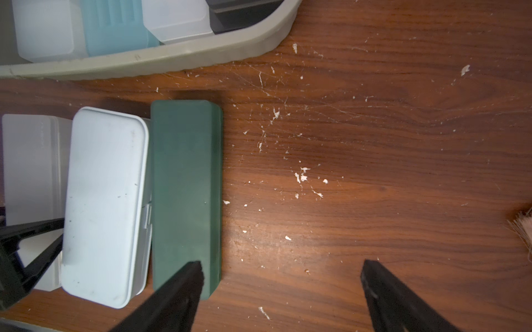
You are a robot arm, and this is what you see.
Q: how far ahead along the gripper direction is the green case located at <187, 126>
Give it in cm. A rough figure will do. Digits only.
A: 13
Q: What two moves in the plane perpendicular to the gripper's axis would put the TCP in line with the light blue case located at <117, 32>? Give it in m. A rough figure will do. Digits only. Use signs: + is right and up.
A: [-0.17, 0.12]
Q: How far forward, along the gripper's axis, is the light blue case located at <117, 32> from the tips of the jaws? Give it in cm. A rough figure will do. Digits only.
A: 18
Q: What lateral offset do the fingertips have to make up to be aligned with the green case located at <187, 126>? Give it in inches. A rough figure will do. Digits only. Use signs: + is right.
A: -4
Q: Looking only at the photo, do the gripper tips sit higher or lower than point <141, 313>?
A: higher
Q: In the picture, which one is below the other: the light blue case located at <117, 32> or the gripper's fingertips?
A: the gripper's fingertips
